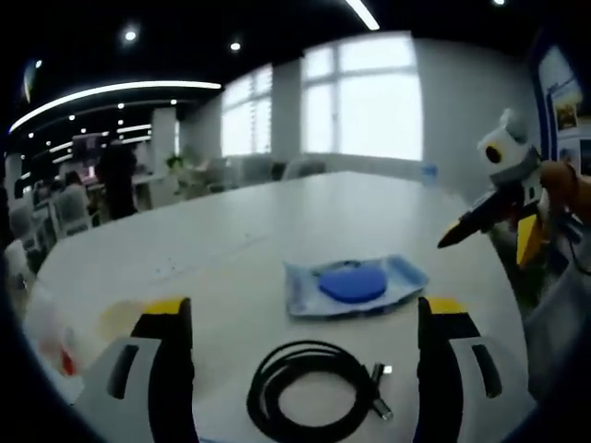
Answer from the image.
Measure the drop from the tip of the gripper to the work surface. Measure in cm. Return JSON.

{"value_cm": 10.5}

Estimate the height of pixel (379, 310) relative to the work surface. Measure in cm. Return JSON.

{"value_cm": 0.0}

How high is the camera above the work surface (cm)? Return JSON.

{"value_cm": 19.2}

